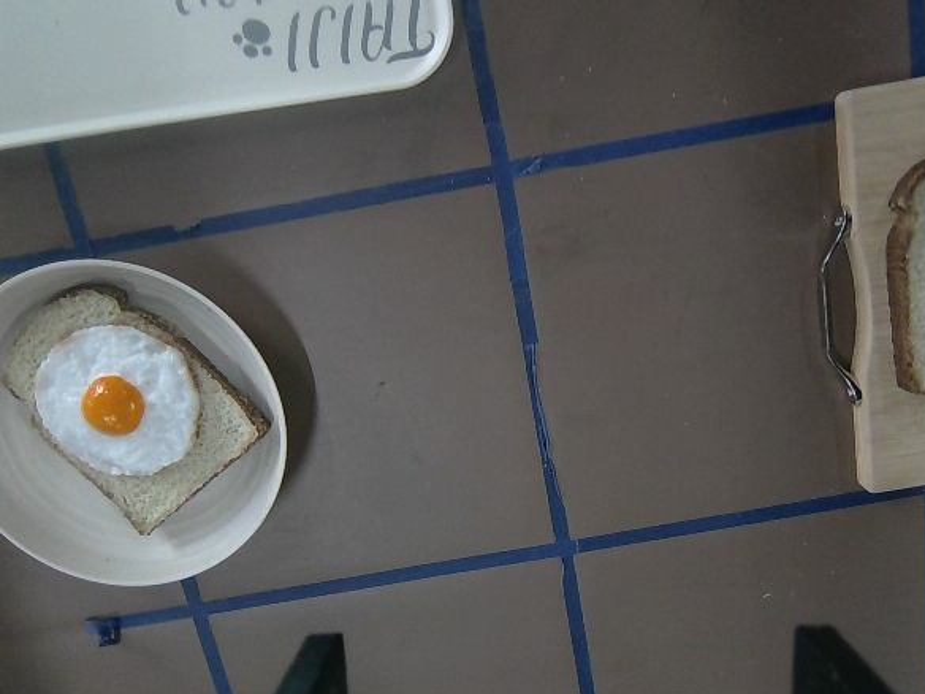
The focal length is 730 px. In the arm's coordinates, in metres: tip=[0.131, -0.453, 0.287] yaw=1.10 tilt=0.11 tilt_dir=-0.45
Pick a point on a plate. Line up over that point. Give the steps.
Plate: at (54, 514)
Going straight down, the gripper lands at: (529, 380)
Offset right in the picture ≈ -0.296 m
Offset up in the picture ≈ -0.078 m
Picture right, in the arm's axes = (cos(yaw), sin(yaw)) = (cos(1.10), sin(1.10)) = (0.454, 0.891)
Picture up, in the arm's axes = (-sin(yaw), cos(yaw)) = (-0.891, 0.454)
Move = offset right × picture right + offset up × picture up = -0.296 × (0.454, 0.891) + (-0.078) × (-0.891, 0.454) = (-0.065, -0.299) m
Goal = tip + move = (0.131, -0.453) + (-0.065, -0.299) = (0.066, -0.752) m
Length of the move = √((-0.065)² + (-0.299)²) = 0.306 m
Lined up to begin with (within 0.02 m)? 0.306 ≥ 0.02, so no
